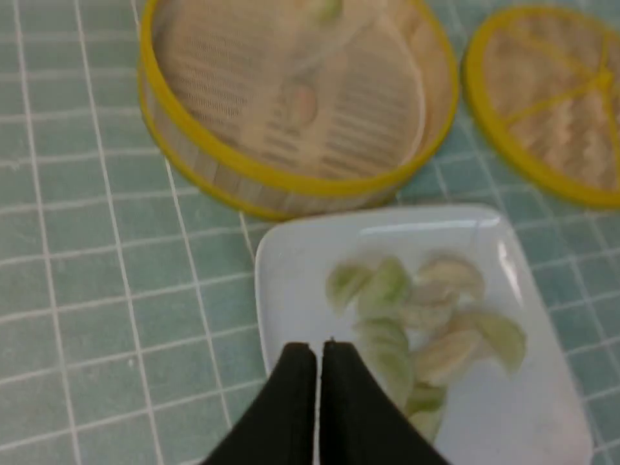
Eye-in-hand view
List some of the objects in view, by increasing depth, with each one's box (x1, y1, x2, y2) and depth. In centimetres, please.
green dumpling: [358, 256, 412, 319], 42.9 cm
white plate: [256, 205, 592, 465], 45.3 cm
white dumpling: [417, 253, 485, 301], 46.3 cm
bamboo steamer basket: [139, 0, 458, 220], 47.6 cm

